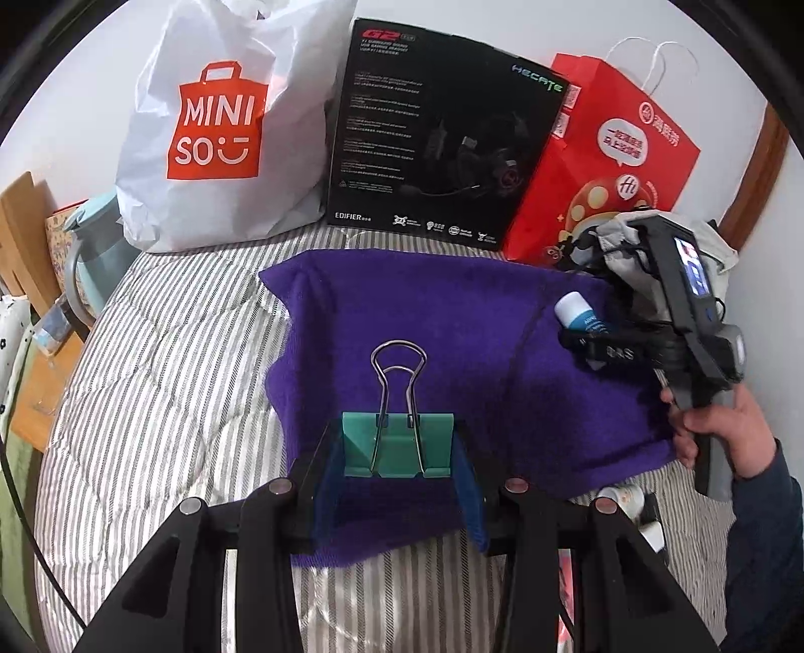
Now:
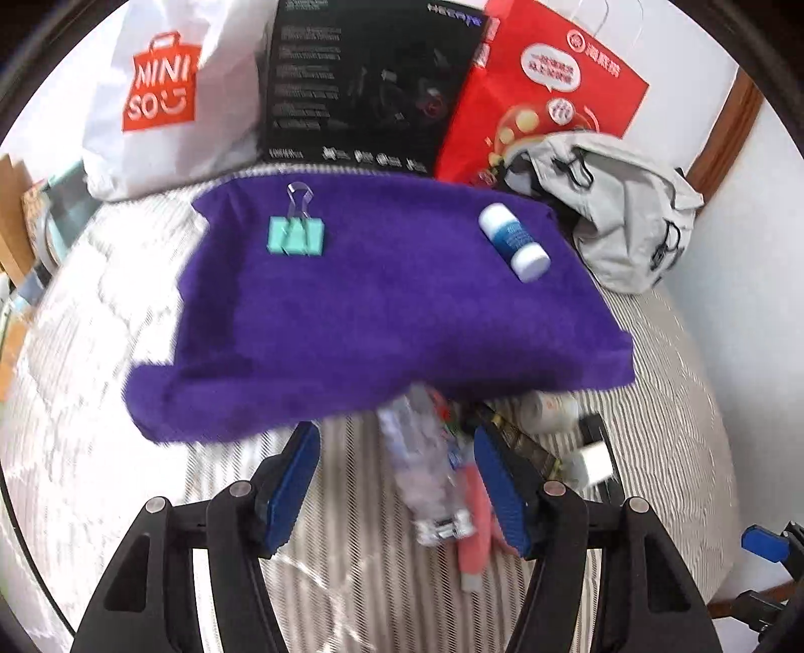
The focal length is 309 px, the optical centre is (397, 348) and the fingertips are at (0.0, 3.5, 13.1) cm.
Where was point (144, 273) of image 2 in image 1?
[206, 355]
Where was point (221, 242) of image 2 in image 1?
[306, 331]
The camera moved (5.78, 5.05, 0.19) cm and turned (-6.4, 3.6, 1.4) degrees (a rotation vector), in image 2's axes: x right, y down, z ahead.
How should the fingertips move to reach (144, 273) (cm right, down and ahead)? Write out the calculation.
In image 1: (206, 355)
Lens distortion: too large to triangulate
Depth ≈ 19.1 cm
Right of the camera ≈ -21.5 cm
Down from the camera ≈ -6.4 cm
Offset = (right, down, depth) - fingertips = (-21.5, -6.4, 19.1) - (0.0, 3.5, 13.1) = (-21.5, -9.9, 6.0) cm
If I closed now, would that point be between the fingertips? no
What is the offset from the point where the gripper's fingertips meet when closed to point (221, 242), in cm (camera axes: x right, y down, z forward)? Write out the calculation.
In image 1: (306, 331)
Lens distortion: too large to triangulate
Depth ≈ 18.9 cm
Right of the camera ≈ -12.8 cm
Down from the camera ≈ -7.7 cm
Offset = (right, down, depth) - fingertips = (-12.8, -7.7, 18.9) - (0.0, 3.5, 13.1) = (-12.8, -11.2, 5.8) cm
If I closed now, would that point be between the fingertips? no
